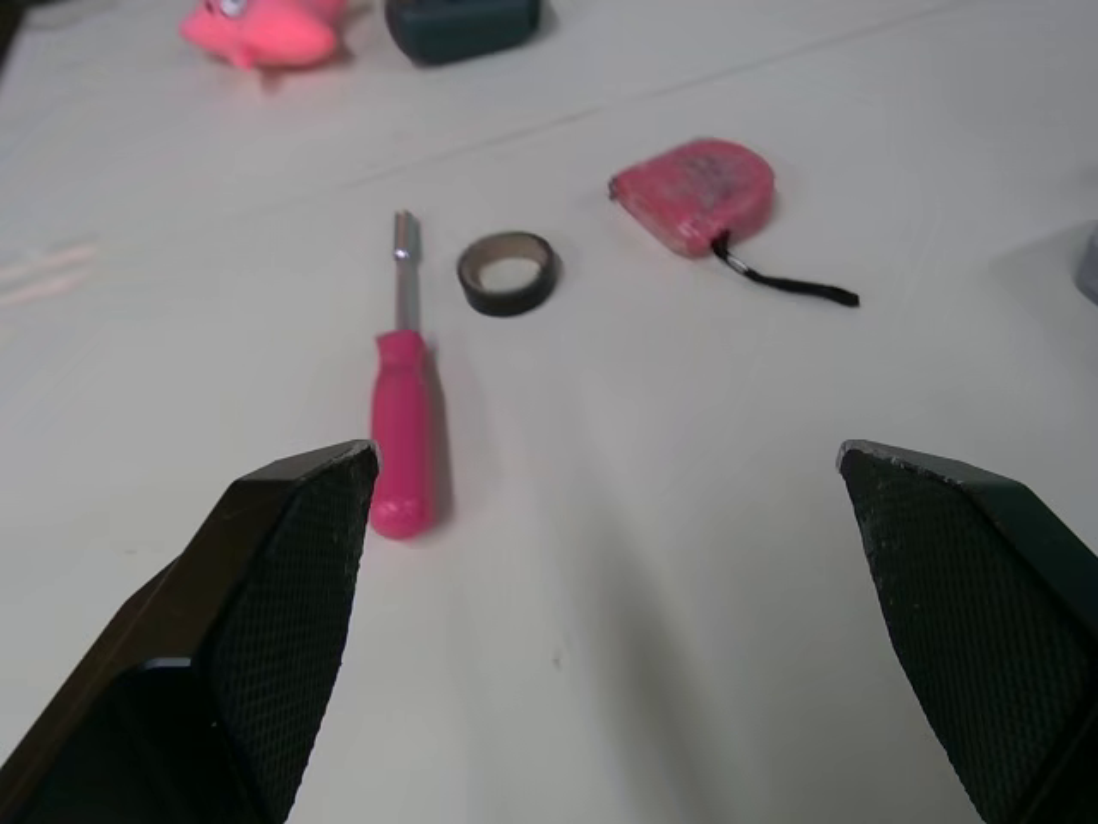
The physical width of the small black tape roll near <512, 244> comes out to 0.042 meters.
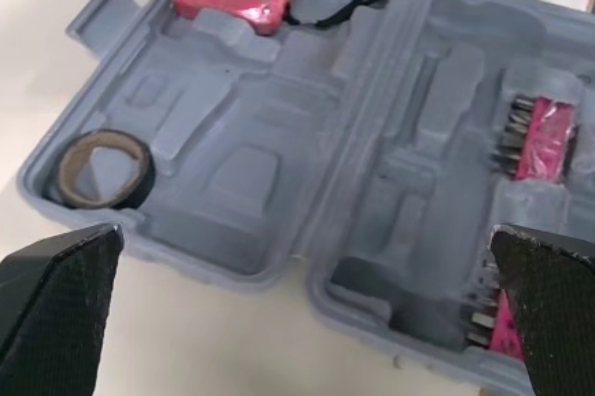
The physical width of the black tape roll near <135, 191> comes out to 0.043 meters.
